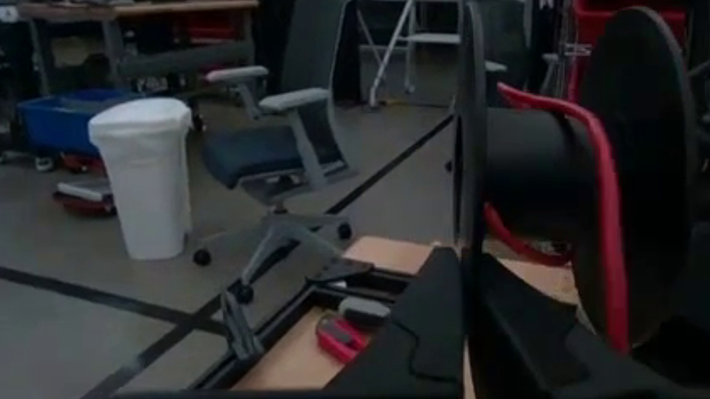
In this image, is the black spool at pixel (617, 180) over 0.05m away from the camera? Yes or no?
Yes
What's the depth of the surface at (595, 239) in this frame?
0.1m
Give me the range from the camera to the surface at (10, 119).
3.6m
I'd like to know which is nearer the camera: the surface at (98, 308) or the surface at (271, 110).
The surface at (271, 110)
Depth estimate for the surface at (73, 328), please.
2.0m
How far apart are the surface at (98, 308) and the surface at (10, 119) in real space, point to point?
2.1m
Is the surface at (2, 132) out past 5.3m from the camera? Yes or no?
No
